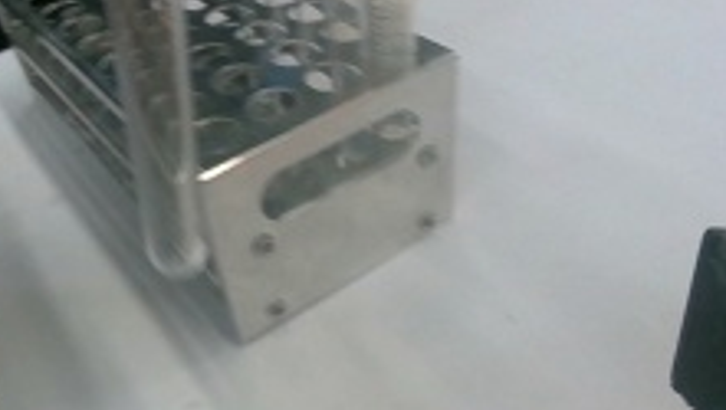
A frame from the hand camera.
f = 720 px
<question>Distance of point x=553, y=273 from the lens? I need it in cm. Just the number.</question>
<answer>26.7</answer>
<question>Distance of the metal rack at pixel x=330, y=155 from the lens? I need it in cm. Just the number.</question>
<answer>23.8</answer>
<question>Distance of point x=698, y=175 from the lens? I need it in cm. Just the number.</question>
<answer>30.1</answer>
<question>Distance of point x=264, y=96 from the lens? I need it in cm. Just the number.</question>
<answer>23.6</answer>
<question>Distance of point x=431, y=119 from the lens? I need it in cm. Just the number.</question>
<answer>25.6</answer>
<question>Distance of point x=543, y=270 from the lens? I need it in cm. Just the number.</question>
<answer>26.8</answer>
